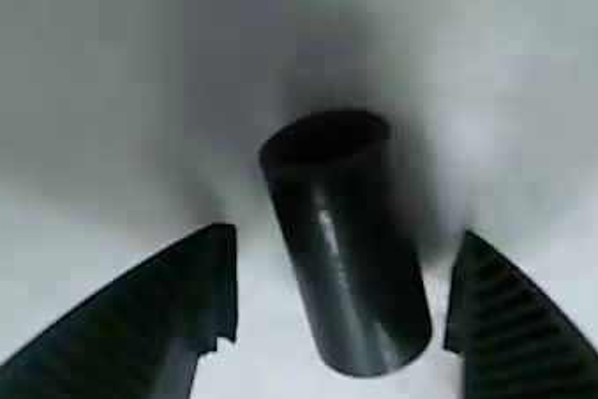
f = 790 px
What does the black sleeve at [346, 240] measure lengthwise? about 3.9cm
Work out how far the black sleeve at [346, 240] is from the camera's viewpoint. about 10.8cm
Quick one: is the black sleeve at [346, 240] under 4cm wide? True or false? true
